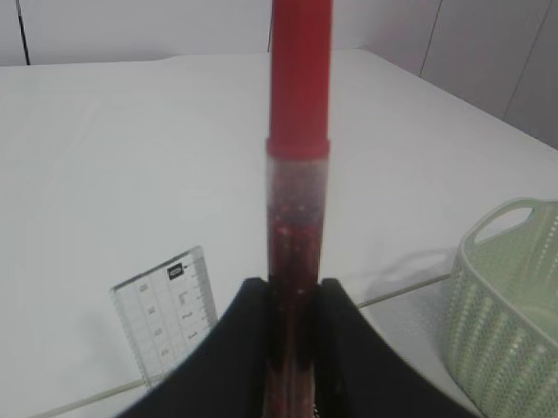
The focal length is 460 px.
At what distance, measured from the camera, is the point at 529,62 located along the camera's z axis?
1133 millimetres

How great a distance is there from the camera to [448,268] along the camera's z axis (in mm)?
408

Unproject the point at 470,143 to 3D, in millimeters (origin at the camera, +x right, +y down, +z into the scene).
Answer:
(258, -88, 622)

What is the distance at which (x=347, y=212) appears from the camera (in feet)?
1.505

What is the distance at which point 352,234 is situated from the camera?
1.416ft

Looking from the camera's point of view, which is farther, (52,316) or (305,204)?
(52,316)

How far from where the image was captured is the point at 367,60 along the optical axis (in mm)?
875

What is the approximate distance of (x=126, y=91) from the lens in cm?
64.6

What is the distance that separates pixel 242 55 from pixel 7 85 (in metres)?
0.379

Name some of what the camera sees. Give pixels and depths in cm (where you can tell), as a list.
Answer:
- red colored glue pen (299, 120): 9.2 cm
- clear ruler (166, 310)
- green basket (528, 309)

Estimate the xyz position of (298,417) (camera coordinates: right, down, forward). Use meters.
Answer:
(0.005, 0.051, 0.118)

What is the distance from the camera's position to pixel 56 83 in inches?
25.15

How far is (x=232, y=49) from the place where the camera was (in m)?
0.824

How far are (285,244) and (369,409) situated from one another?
4.2cm

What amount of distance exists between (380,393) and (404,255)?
35.7 cm

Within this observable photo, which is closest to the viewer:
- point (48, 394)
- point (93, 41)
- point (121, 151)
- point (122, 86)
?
point (48, 394)

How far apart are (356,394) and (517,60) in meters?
1.254

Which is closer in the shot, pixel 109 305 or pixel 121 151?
pixel 109 305
